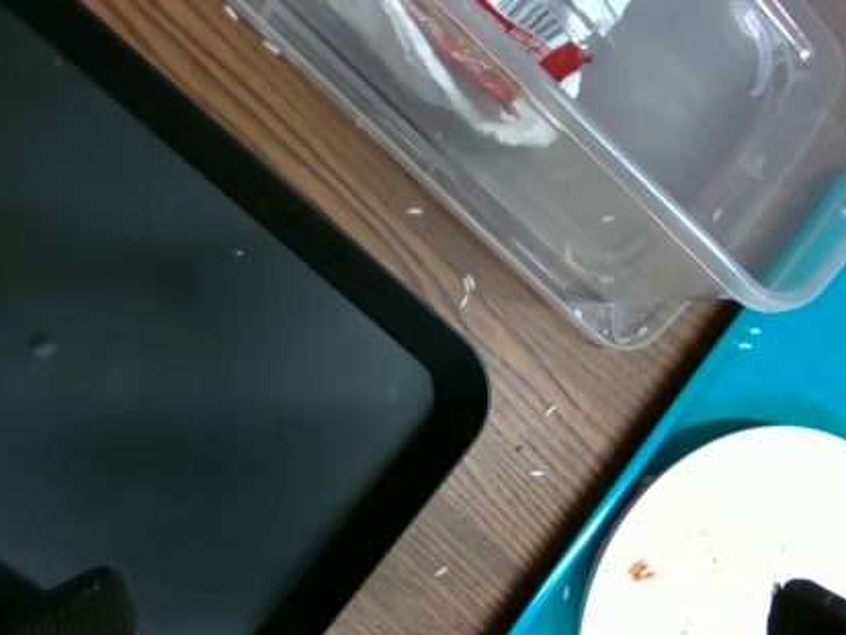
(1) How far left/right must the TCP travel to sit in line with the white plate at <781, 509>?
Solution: Should be 14.9cm to the right.
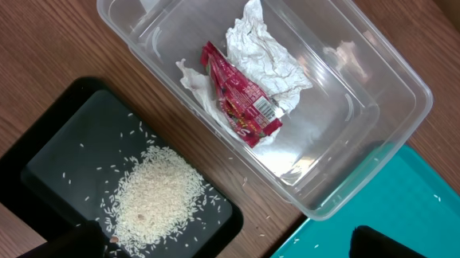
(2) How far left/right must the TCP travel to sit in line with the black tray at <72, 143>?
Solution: Should be 20.6cm to the left.
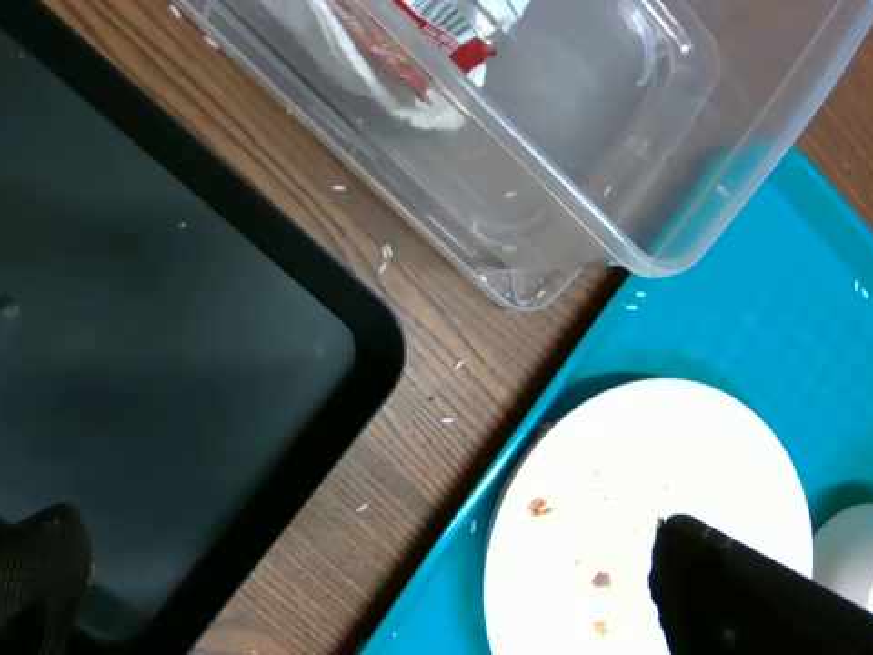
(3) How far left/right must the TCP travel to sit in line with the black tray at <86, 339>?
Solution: Should be 11.6cm to the left.
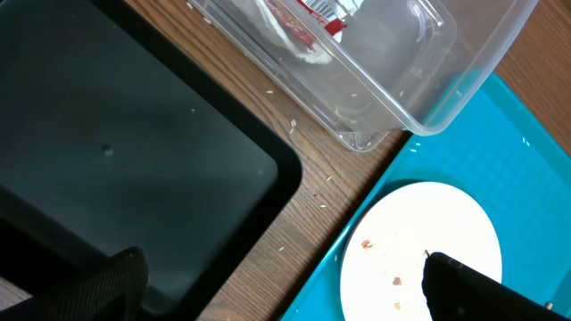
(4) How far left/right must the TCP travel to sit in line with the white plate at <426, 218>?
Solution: Should be 14.8cm to the right.
